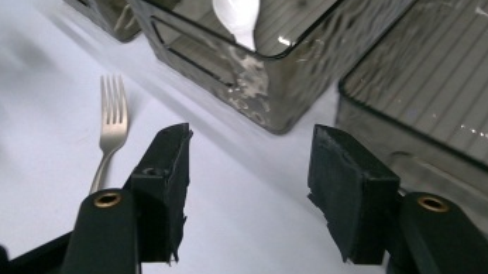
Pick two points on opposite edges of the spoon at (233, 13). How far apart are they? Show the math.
Physical size ≈ 3.7 cm
Opposite edges: (216, 13), (257, 13)
Size in the image = 257 − 216 = 41 px
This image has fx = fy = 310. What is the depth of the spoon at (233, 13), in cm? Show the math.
Depth = focal length × physical size ÷ size in the image = 310 × 3.7 ÷ 41 = 28.0 cm
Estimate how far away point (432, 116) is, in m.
0.201
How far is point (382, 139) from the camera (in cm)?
13.5
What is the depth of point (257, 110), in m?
0.208
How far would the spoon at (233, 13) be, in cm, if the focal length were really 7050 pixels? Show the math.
Depth = focal length × physical size ÷ size in the image = 7050 × 3.7 ÷ 41 = 636.2 cm
